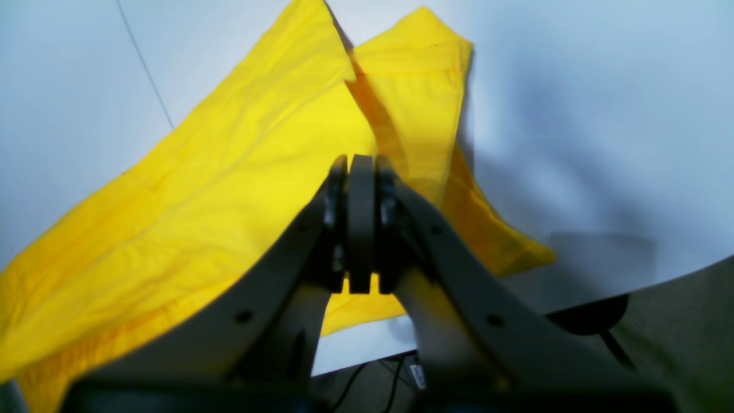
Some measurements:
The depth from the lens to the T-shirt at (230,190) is 242 millimeters.
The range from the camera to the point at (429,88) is 198 millimeters.
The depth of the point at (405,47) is 201 millimeters.
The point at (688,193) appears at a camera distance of 162 millimeters.
